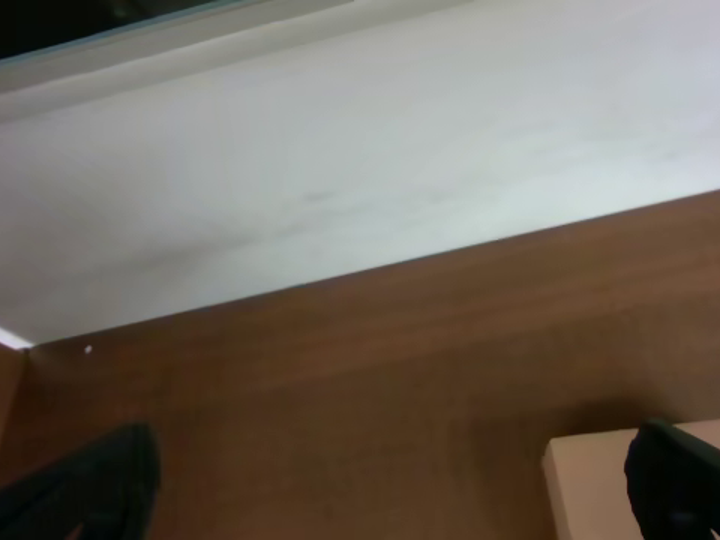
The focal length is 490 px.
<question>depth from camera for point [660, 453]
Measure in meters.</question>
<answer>0.080</answer>
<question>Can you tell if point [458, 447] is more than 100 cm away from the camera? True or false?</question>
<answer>false</answer>
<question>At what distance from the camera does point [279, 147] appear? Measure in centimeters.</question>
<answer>52.6</answer>
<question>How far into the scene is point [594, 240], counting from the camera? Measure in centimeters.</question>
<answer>66.0</answer>
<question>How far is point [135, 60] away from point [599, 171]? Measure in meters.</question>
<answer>0.534</answer>
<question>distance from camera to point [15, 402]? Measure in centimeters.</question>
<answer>74.5</answer>
